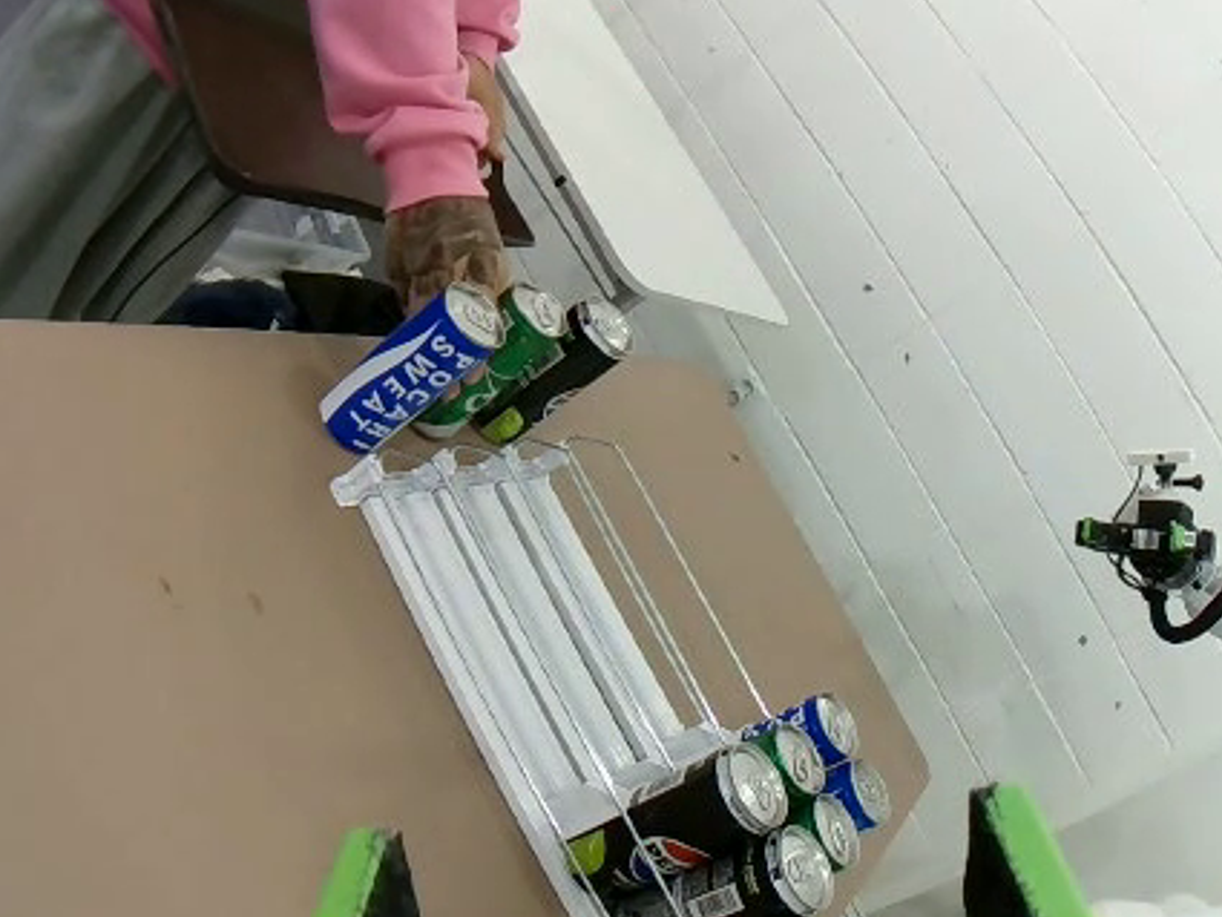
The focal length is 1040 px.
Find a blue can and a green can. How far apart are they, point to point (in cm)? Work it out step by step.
Blue can: at (447, 337), depth ≈ 61.9 cm
Green can: at (530, 352), depth ≈ 69.6 cm
Difference in the image plane ≈ 3.9 cm
Depth difference = 69.6 − 61.9 = 7.7 cm
Distance = √(difference in the image plane² + depth difference²) = √(3.9² + 7.7²) = 8.6 cm
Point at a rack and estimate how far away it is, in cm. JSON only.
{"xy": [541, 622], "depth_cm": 73.5}
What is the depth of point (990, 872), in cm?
12.7
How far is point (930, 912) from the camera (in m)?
2.139
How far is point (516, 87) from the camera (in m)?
1.314
